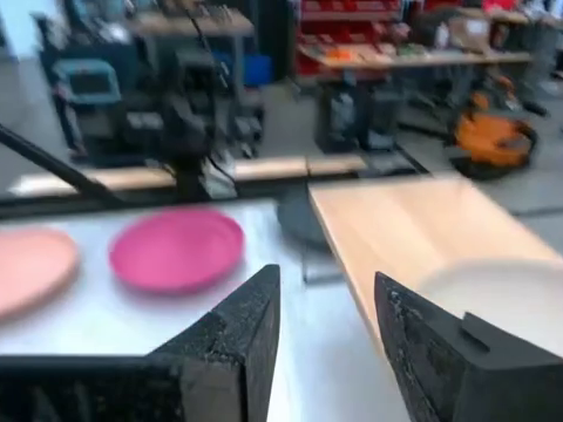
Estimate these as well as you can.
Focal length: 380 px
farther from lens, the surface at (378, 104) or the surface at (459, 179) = the surface at (378, 104)
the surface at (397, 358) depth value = 8.7 centimetres
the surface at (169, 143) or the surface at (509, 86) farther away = the surface at (509, 86)
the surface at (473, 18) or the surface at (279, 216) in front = the surface at (279, 216)
